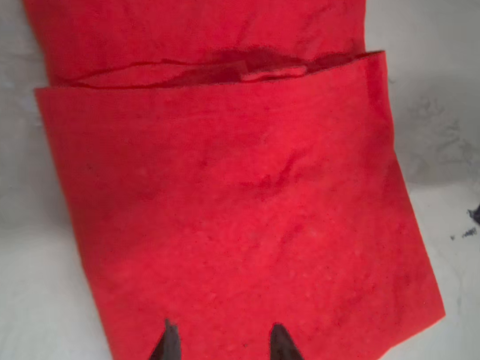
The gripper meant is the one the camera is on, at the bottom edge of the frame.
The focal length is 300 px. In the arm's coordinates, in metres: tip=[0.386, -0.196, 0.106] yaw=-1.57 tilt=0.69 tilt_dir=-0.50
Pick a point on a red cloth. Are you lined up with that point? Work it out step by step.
Red cloth: pixel (215, 112)
Where the gripper would land if lowered straight down: (171, 286)
Gap right in the image ≈ 0.022 m
Gap up in the image ≈ 0.092 m
Image right, in the arm's axes = (cos(yaw), sin(yaw)) = (cos(-1.57), sin(-1.57)) = (0.001, -1.000)
Image up, in the arm's axes = (-sin(yaw), cos(yaw)) = (1.000, 0.001)
Move = gap right · image right + gap up · image up = 0.022 · (0.001, -1.000) + 0.092 · (1.000, 0.001) = (0.092, -0.022) m
New position = tip + move = (0.386, -0.196) + (0.092, -0.022) = (0.478, -0.218) m
Distance to move = √(0.092² + (-0.022)²) = 0.095 m
Lined up (within 0.02 m)? 0.095 ≥ 0.02, so no
